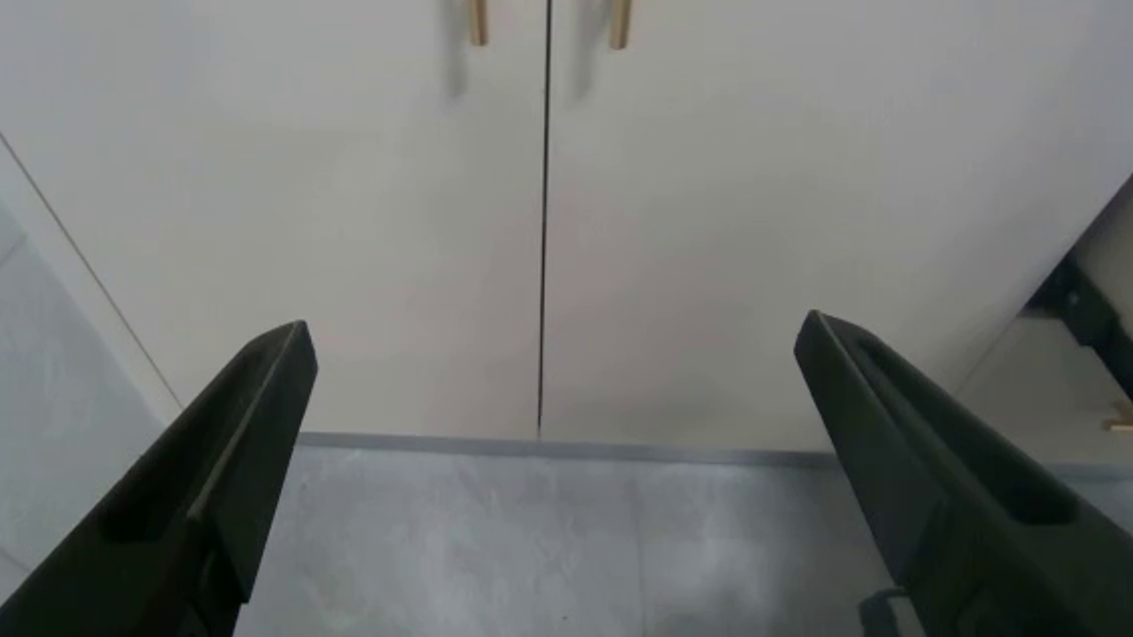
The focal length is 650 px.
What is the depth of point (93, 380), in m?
0.65
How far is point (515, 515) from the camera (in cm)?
83.9
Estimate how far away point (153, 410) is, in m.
0.75
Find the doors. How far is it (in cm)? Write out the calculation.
Position in the image: (714, 220)
Edges: (549, 224), (1087, 224)
Size in pixels = 1087 - 549 = 538 px
Real size ≈ 41.6 cm
Depth = focal length * real size / size in pixels = 650 * 41.6 / 538 = 50.3 cm
